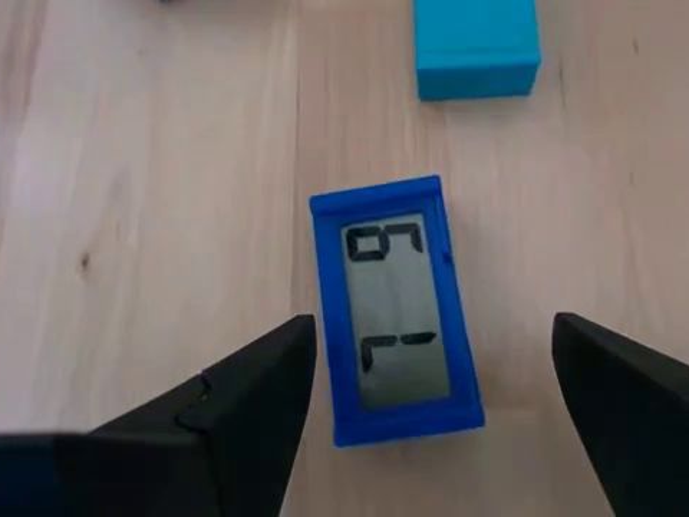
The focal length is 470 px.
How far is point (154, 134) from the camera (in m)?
0.149
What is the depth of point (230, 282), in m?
0.133
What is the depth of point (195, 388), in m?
0.069
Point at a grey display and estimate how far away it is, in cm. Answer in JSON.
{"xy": [399, 345], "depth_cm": 11.3}
